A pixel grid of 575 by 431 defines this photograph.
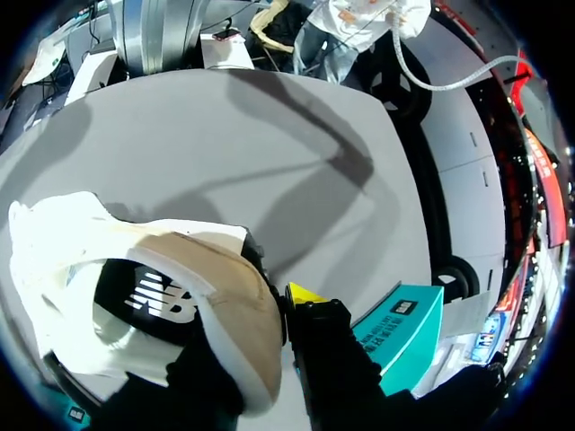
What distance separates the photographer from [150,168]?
0.750 feet

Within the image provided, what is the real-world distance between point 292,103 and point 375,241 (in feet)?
1.223

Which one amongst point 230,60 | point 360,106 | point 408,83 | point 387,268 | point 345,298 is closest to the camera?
point 345,298

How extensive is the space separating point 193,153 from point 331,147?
28.4 cm

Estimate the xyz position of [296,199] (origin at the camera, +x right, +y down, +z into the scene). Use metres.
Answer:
(0.027, -0.025, 0.330)

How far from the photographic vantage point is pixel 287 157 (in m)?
0.336

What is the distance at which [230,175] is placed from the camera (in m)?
0.284

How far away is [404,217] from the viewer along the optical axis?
49.7 centimetres

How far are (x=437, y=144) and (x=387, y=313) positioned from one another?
2230 millimetres

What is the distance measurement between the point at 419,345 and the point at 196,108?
2.775 feet

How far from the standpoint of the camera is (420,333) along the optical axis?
14.58 inches

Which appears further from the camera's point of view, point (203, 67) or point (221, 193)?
point (203, 67)

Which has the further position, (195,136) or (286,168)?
(286,168)

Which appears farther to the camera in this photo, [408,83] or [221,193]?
[408,83]

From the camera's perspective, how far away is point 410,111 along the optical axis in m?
1.646

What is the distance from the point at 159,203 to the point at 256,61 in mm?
1692

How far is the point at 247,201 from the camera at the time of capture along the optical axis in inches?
11.40

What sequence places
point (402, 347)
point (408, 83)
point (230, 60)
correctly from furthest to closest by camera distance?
point (408, 83), point (230, 60), point (402, 347)

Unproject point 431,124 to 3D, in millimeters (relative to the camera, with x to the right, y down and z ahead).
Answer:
(1758, -1053, 1508)

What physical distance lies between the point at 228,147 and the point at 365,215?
0.322m

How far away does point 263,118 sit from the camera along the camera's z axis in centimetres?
32.9

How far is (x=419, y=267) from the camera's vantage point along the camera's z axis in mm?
515

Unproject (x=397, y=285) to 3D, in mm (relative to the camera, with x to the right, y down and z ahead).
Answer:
(327, 202, 435)
